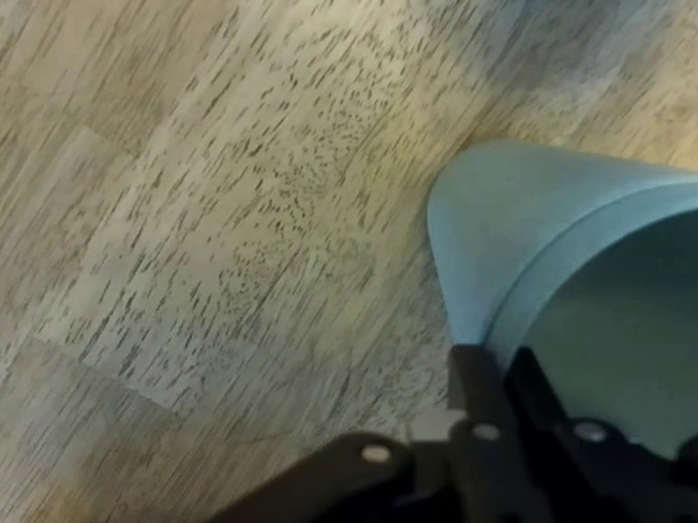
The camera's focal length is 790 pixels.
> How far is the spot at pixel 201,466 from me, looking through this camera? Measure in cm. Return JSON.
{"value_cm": 32.9}
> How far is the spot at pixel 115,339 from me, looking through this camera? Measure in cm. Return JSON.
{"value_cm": 30.9}
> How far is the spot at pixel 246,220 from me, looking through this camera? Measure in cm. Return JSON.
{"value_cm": 29.8}
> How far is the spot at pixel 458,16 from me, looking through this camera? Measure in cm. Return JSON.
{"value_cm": 28.3}
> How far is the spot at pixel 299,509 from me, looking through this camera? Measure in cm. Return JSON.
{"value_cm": 10.4}
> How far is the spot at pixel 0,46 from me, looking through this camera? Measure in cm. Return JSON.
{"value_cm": 27.4}
